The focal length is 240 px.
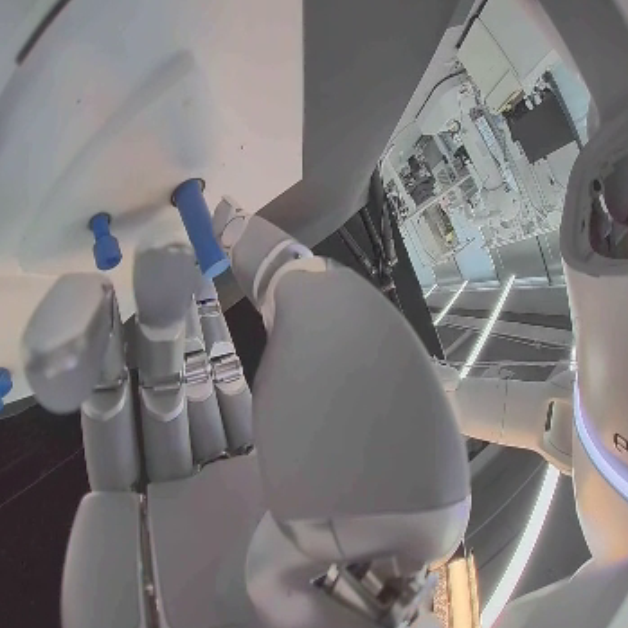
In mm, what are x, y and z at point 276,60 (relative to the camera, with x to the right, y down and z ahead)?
(-13, -93, 87)

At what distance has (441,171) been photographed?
3.134m

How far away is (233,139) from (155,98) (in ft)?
0.180

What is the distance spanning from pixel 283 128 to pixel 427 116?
2.654 metres

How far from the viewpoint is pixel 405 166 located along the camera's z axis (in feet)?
10.816

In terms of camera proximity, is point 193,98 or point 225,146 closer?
point 193,98

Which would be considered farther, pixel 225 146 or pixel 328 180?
pixel 328 180

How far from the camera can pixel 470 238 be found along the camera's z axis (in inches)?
135.33

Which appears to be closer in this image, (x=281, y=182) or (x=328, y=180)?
(x=281, y=182)

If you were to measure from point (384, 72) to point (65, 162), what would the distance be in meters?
0.203

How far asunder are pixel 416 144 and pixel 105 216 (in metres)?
3.987

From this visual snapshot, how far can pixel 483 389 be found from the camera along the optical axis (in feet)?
1.250

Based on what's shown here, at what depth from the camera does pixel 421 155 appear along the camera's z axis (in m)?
3.174

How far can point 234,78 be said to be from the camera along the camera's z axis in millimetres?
82

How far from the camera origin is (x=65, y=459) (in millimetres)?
463

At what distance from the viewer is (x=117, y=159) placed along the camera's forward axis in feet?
0.226

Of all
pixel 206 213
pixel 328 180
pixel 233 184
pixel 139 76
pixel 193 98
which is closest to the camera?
pixel 139 76

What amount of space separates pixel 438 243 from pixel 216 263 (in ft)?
13.747

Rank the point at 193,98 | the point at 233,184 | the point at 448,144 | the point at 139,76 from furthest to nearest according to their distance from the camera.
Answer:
the point at 448,144, the point at 233,184, the point at 193,98, the point at 139,76

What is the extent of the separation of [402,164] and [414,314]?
272.3 centimetres

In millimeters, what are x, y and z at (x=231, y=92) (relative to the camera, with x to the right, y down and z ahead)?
(-34, -80, 87)

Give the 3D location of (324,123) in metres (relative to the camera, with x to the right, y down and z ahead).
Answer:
(0.012, -0.115, 0.164)

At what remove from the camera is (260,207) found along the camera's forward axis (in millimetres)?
220
